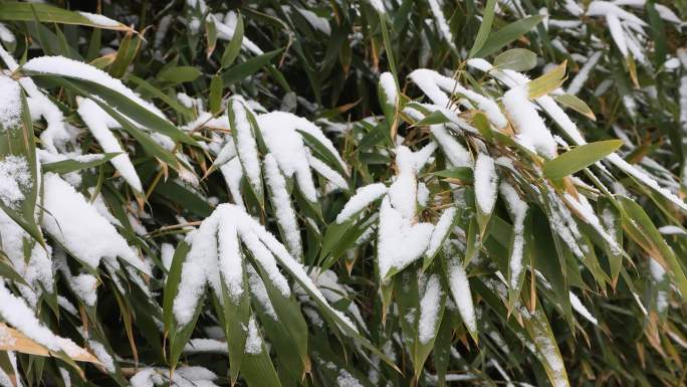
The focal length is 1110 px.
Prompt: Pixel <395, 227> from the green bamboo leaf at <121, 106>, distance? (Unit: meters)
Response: Somewhere around 0.319 m.

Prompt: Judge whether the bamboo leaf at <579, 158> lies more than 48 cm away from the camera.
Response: Yes

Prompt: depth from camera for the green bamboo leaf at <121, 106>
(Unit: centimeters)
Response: That's 118.0 cm.

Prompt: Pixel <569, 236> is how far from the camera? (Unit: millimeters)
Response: About 1144 mm from the camera.

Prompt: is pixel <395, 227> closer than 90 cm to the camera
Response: No

